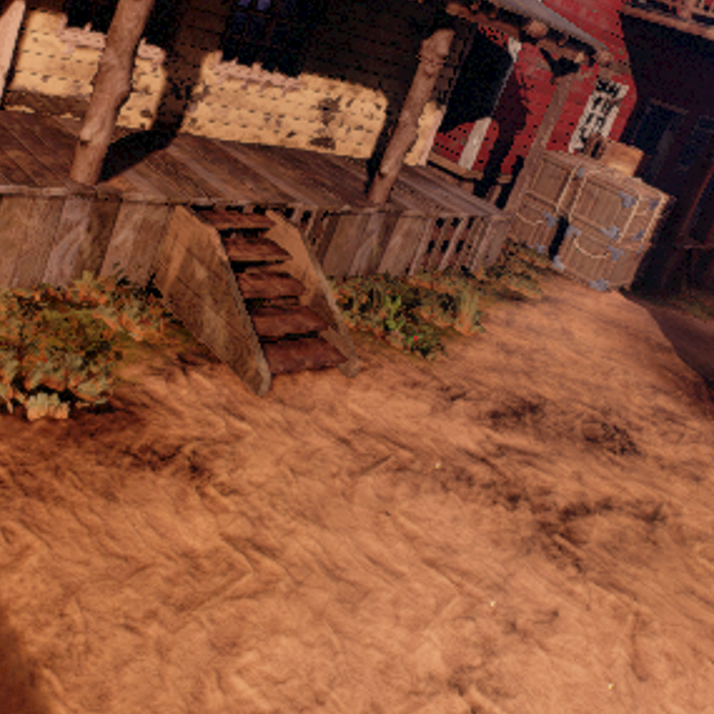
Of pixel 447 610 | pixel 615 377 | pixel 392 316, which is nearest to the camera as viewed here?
pixel 447 610

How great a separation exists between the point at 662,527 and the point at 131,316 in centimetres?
491

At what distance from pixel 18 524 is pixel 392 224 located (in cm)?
626

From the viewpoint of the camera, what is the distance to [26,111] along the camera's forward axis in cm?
775

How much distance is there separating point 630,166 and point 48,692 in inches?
590

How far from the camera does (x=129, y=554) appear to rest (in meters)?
4.86

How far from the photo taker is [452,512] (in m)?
6.43

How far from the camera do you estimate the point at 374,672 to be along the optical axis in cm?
484

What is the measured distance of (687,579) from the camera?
6.89m

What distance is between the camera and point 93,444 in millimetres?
5504

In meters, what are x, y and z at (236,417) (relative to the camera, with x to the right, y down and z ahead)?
(-0.94, 0.41, 6.46)

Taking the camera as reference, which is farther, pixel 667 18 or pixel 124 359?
pixel 667 18

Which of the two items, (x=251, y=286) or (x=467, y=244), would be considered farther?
(x=467, y=244)

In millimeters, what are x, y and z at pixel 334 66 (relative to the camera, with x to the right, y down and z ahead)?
(-308, -3955, 10311)

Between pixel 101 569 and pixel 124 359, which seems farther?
pixel 124 359

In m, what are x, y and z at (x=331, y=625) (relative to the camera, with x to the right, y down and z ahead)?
(-0.15, 1.45, 5.02)

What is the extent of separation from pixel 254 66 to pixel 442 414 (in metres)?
4.87

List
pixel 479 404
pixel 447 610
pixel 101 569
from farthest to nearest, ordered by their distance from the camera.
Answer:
pixel 479 404
pixel 447 610
pixel 101 569

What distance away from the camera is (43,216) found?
255 inches

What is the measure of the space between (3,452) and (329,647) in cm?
227

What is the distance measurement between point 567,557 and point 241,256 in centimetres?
369

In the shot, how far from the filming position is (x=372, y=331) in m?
8.80

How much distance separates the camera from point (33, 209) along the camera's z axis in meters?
6.38
